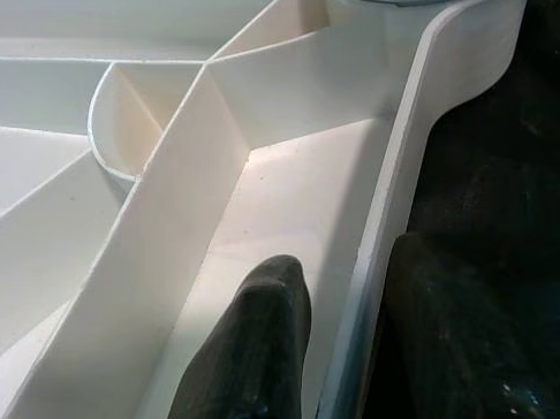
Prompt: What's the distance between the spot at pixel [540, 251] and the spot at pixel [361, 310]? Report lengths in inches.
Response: 2.1

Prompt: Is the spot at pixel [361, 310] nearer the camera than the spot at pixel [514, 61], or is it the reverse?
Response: spot at pixel [361, 310]

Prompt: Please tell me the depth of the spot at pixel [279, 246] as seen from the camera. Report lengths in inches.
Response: 5.0

